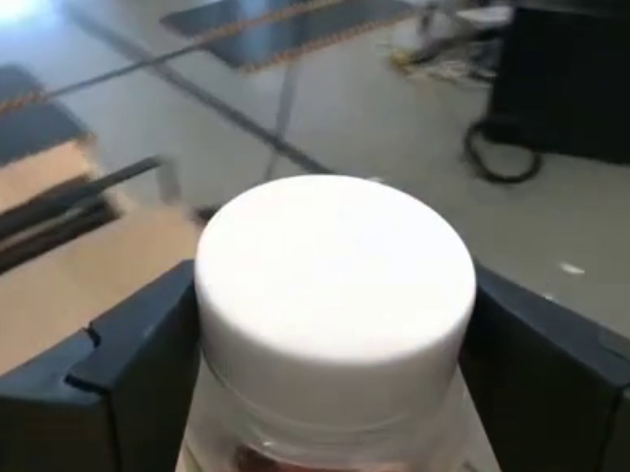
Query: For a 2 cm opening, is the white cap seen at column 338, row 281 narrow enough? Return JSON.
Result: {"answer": false}
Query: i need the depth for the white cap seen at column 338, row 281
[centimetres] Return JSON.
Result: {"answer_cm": 9}
